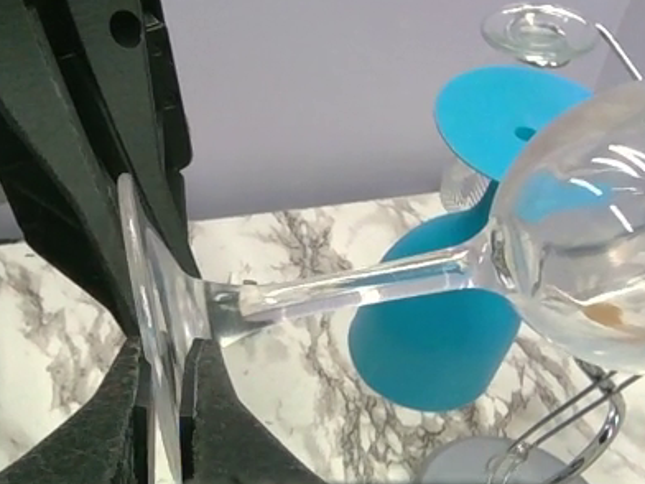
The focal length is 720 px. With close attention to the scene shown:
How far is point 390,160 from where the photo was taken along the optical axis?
2.884 ft

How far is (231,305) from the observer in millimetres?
160

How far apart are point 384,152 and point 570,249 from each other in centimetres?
72.2

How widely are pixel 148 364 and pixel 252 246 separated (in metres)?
0.634

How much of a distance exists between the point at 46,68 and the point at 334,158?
69.4 cm

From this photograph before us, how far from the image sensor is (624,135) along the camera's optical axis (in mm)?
156

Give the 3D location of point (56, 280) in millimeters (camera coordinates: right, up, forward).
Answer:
(-260, -38, 670)

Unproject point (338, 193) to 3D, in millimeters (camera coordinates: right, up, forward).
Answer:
(16, 58, 881)

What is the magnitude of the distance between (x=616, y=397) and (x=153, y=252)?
0.370 m

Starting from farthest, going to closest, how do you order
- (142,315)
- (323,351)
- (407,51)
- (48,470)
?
(407,51)
(323,351)
(142,315)
(48,470)

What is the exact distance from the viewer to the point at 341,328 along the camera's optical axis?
675mm

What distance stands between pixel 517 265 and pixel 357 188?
0.728m

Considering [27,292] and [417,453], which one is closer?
[417,453]

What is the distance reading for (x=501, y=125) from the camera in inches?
11.95

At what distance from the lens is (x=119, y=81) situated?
0.167m

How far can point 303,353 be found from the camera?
2.114ft

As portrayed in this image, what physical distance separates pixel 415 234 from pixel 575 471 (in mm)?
241

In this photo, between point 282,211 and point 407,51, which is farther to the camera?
point 282,211

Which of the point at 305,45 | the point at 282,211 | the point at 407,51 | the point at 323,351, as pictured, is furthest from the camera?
the point at 282,211

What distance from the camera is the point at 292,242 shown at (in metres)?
0.764

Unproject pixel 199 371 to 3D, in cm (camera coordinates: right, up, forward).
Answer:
(-2.1, -2.2, 11.8)

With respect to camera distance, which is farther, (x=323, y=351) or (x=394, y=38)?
(x=394, y=38)

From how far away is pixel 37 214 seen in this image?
188 mm
